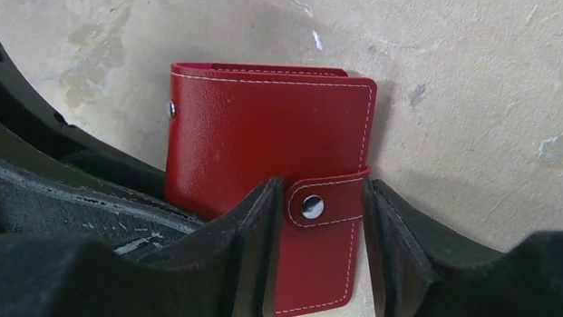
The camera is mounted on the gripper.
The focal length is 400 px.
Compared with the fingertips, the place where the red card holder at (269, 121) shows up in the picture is higher.
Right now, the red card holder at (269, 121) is 0.028 meters from the gripper tips.
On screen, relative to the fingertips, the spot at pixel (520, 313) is lower.
